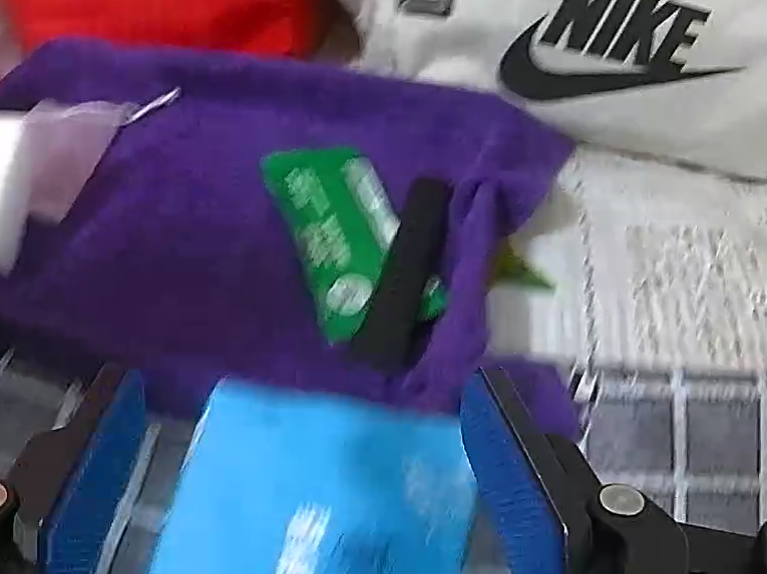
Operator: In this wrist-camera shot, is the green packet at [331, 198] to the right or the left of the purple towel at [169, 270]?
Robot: right
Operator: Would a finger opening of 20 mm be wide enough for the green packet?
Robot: no
